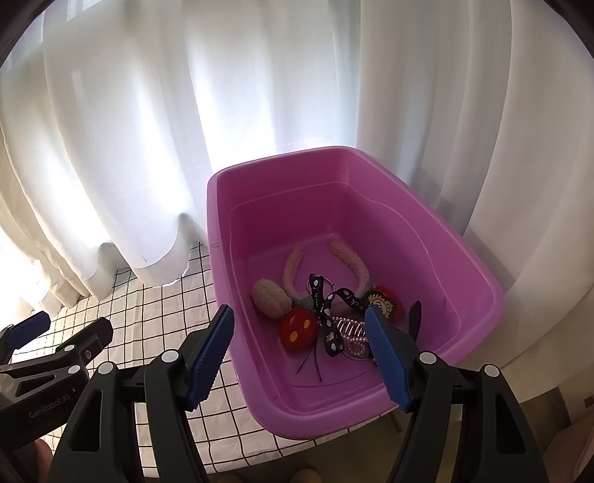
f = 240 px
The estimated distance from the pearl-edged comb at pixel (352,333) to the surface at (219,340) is 0.258 m.
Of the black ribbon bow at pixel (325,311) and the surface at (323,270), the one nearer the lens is the black ribbon bow at pixel (325,311).
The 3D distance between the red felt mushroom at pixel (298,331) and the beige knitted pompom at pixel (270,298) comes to 0.063 m.
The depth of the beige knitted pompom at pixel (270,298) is 0.334 m.
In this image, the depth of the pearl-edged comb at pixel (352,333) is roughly 0.308 m.
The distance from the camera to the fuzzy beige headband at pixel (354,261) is 0.424 m.
